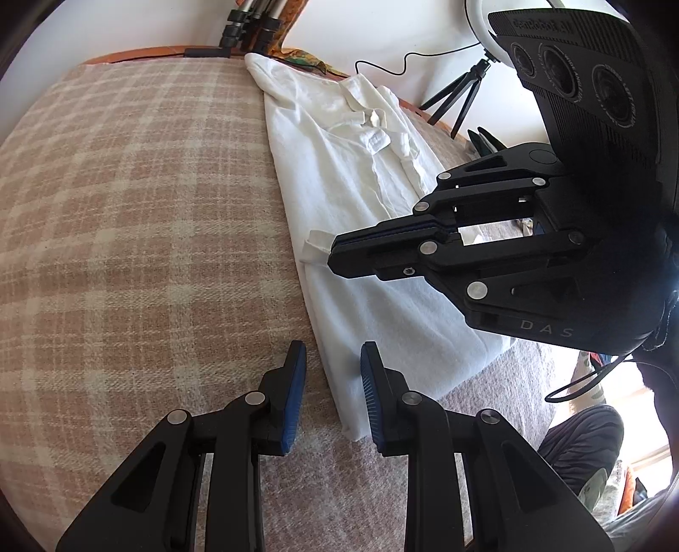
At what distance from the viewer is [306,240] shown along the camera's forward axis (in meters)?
0.137

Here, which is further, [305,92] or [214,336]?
[305,92]

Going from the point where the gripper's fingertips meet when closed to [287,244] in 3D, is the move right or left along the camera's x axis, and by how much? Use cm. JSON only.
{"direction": "left", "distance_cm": 2.8}

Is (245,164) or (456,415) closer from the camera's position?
(456,415)

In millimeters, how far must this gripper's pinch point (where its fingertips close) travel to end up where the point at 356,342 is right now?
13

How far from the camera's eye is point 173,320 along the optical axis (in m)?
0.104

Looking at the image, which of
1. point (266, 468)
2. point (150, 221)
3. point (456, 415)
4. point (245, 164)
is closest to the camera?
point (456, 415)

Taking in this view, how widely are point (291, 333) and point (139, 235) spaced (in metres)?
0.099

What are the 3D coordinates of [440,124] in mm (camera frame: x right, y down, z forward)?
(238, -351, 475)

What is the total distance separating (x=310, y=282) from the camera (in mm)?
141

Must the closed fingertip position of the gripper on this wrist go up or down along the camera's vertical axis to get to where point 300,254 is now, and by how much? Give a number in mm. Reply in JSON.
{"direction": "up", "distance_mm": 50}

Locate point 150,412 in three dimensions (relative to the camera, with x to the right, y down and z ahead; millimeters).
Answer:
(-80, 57, 82)

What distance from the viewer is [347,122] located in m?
0.216

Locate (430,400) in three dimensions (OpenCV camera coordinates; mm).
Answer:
(32, 40, 76)

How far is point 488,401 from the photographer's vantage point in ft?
0.553

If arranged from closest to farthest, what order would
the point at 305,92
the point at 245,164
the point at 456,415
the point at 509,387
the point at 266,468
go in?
the point at 456,415
the point at 266,468
the point at 245,164
the point at 509,387
the point at 305,92

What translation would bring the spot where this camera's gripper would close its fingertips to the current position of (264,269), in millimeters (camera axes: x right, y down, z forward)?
(-38, -41, 7)

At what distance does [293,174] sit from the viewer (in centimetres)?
16.7

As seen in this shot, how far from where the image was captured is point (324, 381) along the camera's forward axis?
12.5 centimetres

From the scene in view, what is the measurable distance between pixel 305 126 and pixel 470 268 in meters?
0.193

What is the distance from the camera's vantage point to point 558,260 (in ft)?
0.219

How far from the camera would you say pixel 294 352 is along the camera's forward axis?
108 mm

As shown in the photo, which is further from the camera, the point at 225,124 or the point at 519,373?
the point at 519,373

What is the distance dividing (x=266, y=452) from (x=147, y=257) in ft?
0.354

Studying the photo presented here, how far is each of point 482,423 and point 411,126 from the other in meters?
0.397

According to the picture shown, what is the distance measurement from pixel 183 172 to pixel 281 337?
0.123 metres

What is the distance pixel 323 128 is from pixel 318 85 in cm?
12.8
